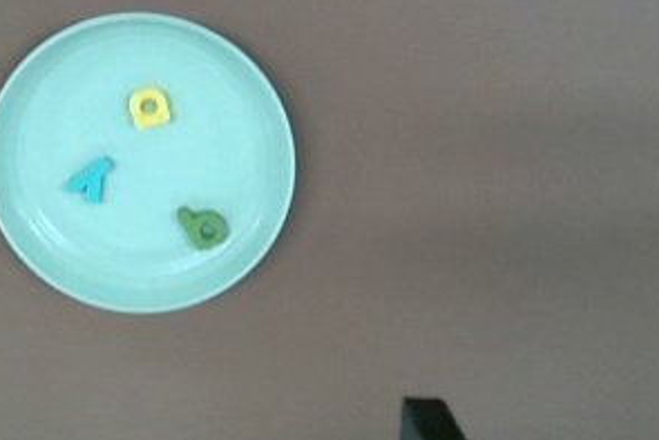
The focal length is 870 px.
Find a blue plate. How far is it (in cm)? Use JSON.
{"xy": [139, 155], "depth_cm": 57.1}
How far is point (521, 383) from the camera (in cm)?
61.0
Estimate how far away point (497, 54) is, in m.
0.558
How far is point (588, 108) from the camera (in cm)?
56.6
